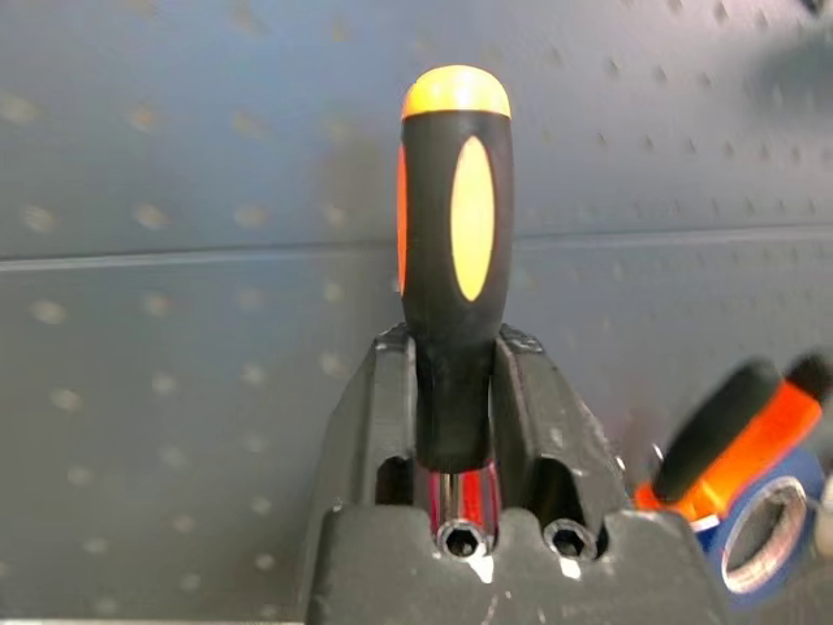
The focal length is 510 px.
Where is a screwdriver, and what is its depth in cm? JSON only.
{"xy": [456, 211], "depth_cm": 10.4}
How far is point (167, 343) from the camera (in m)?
0.142
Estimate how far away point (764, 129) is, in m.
0.224
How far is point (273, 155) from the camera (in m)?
0.140
